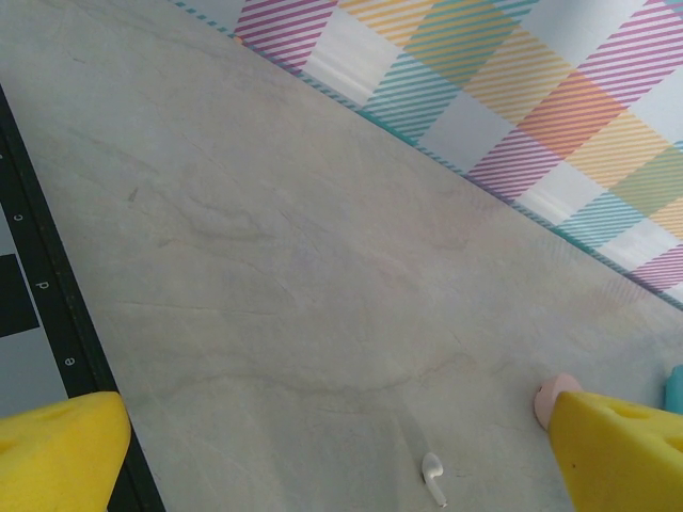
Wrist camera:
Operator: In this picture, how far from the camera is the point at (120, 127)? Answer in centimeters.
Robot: That's 31.8 cm.
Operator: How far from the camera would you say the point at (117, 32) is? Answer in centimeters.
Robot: Approximately 37.4 cm.
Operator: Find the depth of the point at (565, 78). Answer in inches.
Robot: Looks like 18.8 in.
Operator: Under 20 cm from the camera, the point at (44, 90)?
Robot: No
